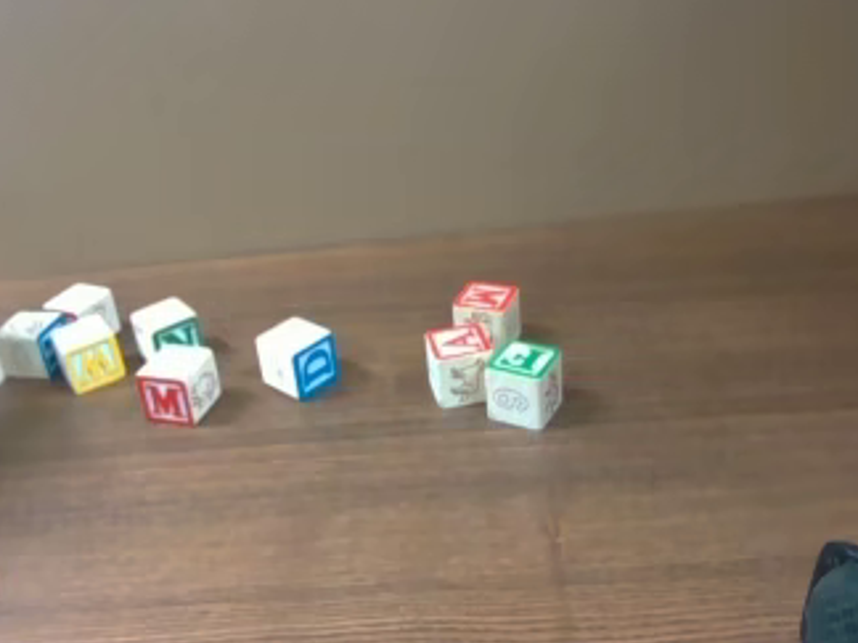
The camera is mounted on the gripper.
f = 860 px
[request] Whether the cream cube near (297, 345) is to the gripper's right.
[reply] No
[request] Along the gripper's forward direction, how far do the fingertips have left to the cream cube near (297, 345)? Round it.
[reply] About 33 cm
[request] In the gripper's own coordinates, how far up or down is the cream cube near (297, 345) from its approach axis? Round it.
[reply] Down: 16 cm
